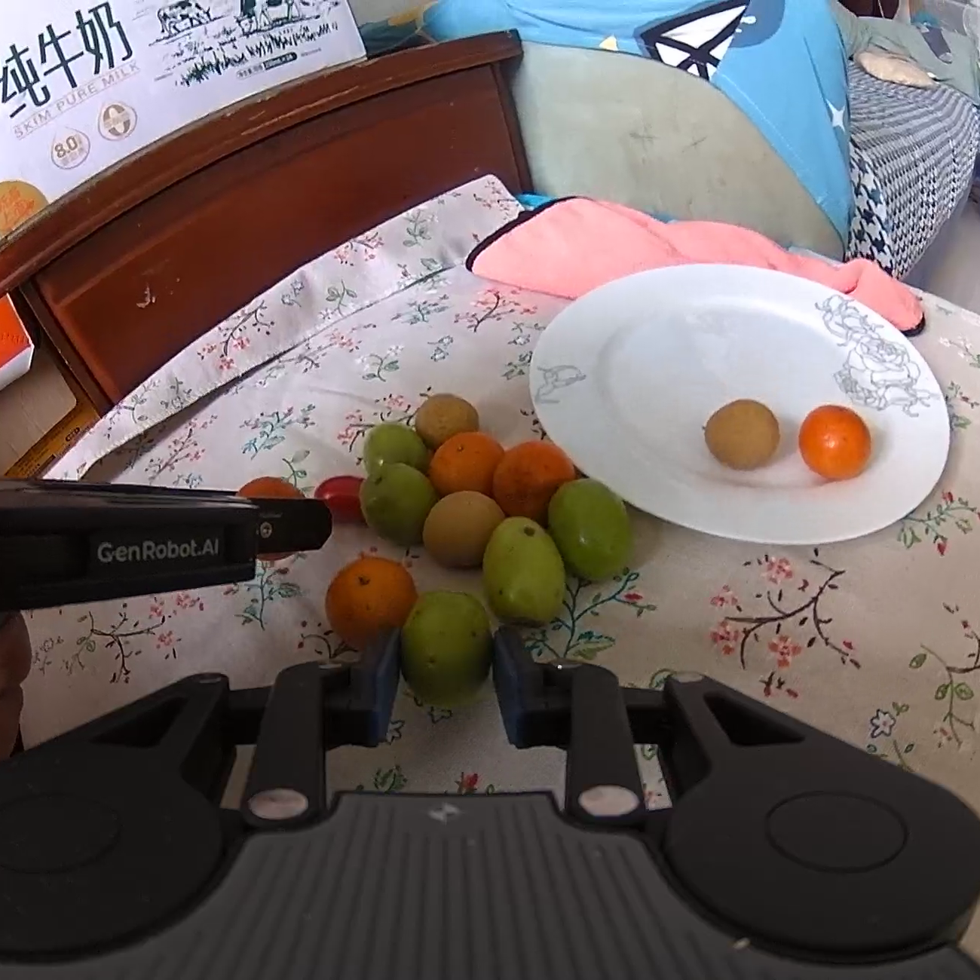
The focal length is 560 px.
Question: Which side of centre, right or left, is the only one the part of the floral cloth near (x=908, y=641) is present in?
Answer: right

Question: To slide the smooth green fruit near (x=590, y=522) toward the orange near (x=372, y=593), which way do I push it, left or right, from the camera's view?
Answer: left

